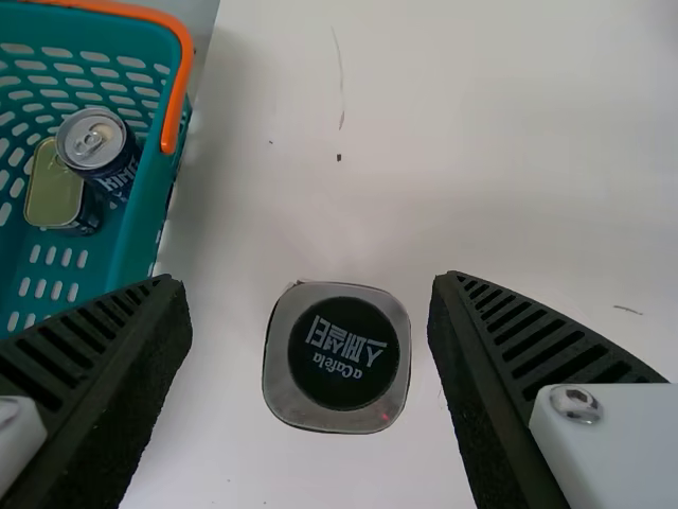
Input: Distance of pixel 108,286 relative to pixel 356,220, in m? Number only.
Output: 0.179
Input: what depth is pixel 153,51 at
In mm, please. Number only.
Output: 342
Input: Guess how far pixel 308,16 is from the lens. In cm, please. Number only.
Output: 38.3
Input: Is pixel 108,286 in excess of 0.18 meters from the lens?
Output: Yep.
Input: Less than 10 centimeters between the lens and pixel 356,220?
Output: Nope.
